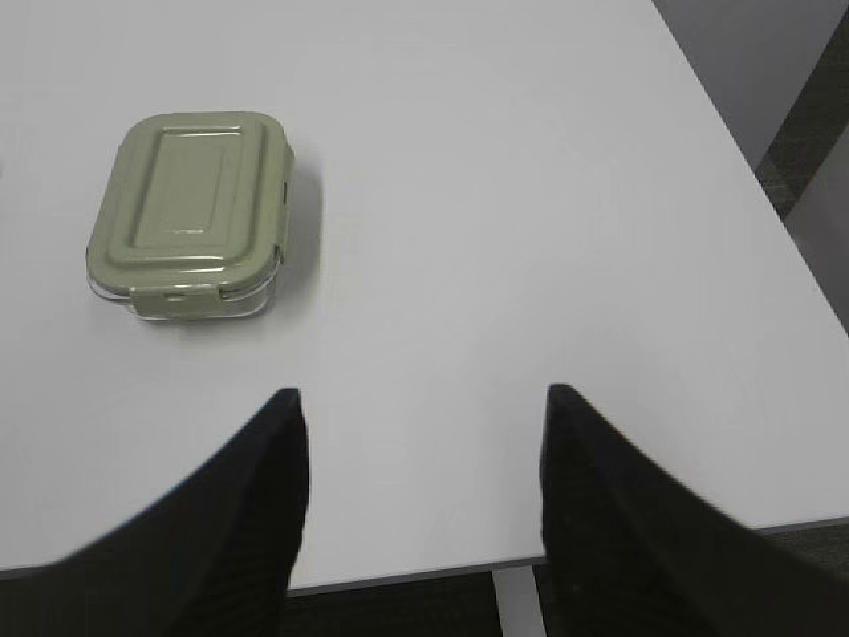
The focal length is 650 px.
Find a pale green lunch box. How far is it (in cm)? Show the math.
Position in the image: (187, 244)
Opposite edges: (102, 206), (286, 224)
Size in pixels = √((286 − 102)² + (224 − 206)²) = 185 px
Real size ≈ 10.0 cm
Distance from the camera = focal length × real size ÷ size in pixels = 650 × 10.0 ÷ 185 = 35.1 cm
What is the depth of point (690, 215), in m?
0.46
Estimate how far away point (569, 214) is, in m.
0.45
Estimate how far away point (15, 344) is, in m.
0.38
